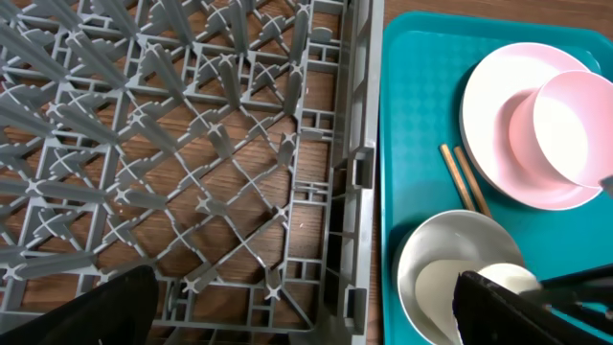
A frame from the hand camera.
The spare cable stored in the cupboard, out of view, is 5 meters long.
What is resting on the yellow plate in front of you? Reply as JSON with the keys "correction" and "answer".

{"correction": "The plate is pink, not yellow.", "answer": "A pink cup-like dish is resting on it."}

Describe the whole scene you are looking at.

A gray plastic rack with rows of upright pegs fills the left side, resting on a brown wooden surface. On the right is a teal tray holding a pink plate with a pink cup-like dish, a pale bowl with a white item inside, and two thin brown sticks. Dark gripper fingers reach in along the bottom edge.

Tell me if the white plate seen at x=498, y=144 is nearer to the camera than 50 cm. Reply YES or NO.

YES

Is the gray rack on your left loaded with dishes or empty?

The gray rack is empty in the part you can see.

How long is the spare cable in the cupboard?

The spare cable is 5 meters long.

